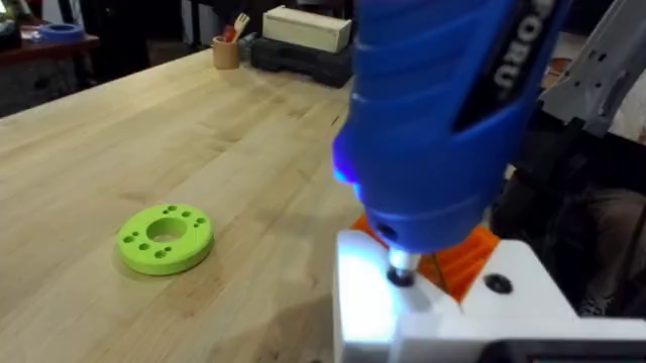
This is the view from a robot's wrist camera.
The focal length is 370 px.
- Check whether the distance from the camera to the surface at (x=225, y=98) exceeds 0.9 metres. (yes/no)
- no
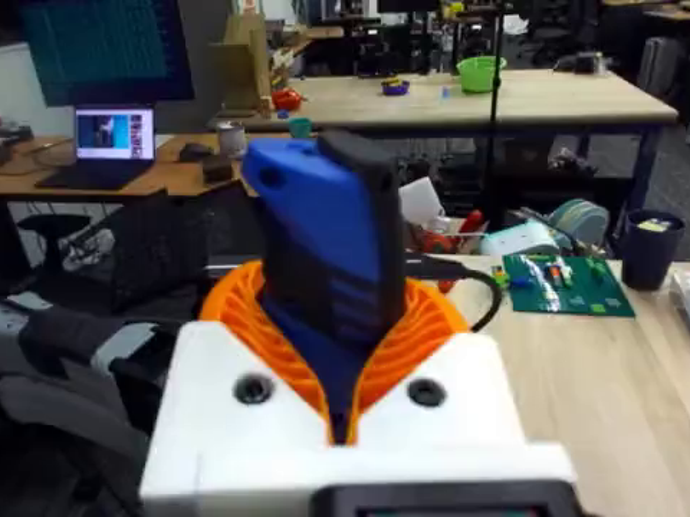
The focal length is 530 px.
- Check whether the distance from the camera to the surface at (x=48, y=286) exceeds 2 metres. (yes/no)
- no
